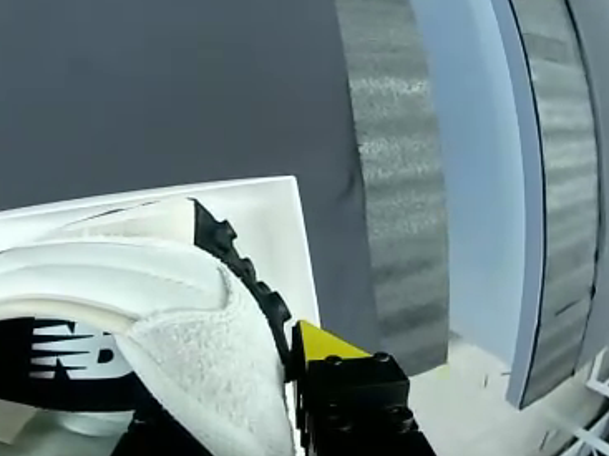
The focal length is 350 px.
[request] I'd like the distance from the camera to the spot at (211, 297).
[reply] approx. 8.6 centimetres
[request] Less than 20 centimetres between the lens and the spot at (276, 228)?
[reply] no
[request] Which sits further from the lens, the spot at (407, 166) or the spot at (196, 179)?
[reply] the spot at (407, 166)
